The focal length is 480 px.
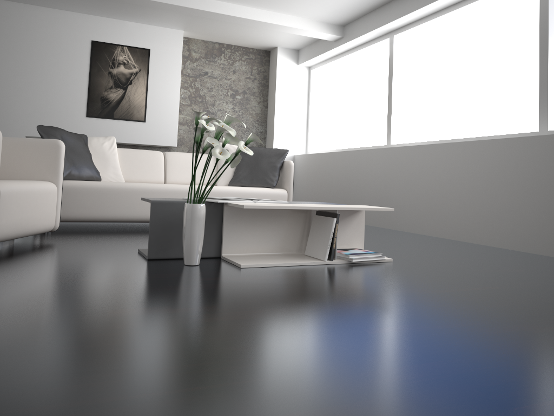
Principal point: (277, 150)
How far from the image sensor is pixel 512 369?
118 cm

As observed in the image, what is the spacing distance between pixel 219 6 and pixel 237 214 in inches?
137

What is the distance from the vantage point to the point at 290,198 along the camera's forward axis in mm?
4608

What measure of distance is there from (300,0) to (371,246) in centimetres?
307

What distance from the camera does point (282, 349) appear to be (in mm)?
1251

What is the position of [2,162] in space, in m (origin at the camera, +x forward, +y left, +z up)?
(3.13, 1.80, -0.08)

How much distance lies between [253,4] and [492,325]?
4.72 meters

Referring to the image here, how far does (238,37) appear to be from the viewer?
686 cm

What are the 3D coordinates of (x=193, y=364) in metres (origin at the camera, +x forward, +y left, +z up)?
(1.12, 0.20, -0.50)

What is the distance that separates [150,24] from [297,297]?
5.45 meters

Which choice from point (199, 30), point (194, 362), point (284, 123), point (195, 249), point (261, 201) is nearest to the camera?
point (194, 362)

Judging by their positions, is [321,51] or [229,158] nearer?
[229,158]

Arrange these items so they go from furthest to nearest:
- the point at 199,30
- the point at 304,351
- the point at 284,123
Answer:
the point at 284,123
the point at 199,30
the point at 304,351

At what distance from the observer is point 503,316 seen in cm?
168

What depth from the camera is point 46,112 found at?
5.92 meters

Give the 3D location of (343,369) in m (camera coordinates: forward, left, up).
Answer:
(1.14, -0.16, -0.52)

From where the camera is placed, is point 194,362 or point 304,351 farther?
point 304,351

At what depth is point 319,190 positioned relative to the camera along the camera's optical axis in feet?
21.3

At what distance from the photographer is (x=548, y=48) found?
3.73 m

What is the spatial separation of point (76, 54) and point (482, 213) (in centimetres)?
509

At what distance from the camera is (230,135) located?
2.53 metres

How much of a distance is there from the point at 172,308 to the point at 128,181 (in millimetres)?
3070

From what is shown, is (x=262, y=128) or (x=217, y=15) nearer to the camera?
(x=217, y=15)
